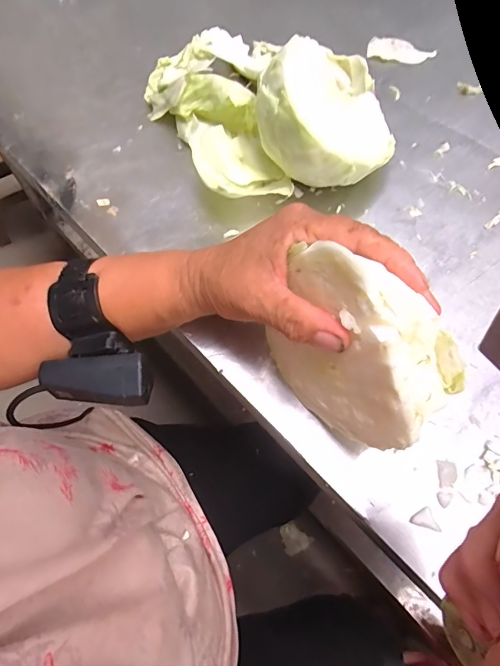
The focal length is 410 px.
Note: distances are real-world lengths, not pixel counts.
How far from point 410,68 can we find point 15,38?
44.7cm

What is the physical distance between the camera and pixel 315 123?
0.316 meters

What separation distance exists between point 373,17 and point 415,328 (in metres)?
0.530

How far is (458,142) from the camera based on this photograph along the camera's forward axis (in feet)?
1.426

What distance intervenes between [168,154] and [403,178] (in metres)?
0.227

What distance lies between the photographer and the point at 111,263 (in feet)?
0.926

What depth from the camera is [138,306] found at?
0.275 meters

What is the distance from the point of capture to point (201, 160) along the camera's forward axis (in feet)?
1.160

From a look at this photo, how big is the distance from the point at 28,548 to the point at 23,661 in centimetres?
4.8

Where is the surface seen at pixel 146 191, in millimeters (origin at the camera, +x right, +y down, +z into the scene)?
(-93, -127, 372)

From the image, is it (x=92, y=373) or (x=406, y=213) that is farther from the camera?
(x=406, y=213)

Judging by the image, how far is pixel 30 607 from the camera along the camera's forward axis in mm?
210

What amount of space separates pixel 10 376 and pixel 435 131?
0.465m

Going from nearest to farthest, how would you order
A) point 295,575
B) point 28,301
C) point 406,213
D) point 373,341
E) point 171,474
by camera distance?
1. point 373,341
2. point 28,301
3. point 406,213
4. point 171,474
5. point 295,575

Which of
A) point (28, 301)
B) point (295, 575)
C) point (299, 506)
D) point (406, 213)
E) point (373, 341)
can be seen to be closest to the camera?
point (373, 341)

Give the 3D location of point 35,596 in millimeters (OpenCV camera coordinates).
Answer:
(-111, 136, 215)

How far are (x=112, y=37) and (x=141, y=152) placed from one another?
207 millimetres

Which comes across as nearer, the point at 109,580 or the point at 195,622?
the point at 109,580

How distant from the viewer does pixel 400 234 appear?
0.375 metres

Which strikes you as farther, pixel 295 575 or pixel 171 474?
pixel 295 575

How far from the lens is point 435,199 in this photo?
0.394m

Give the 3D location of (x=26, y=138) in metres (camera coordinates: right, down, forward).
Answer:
(-0.215, -0.187, 0.398)

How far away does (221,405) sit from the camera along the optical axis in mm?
913
